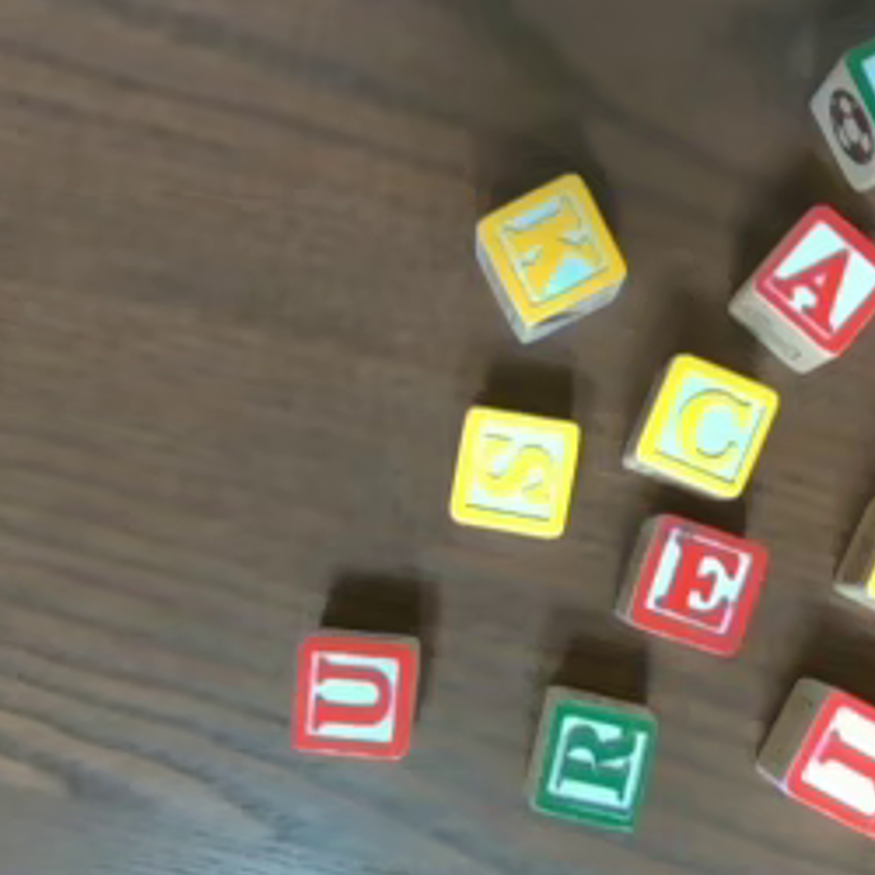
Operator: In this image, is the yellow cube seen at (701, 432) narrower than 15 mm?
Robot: No.
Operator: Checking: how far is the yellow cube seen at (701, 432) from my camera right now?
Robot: 11.6 in.
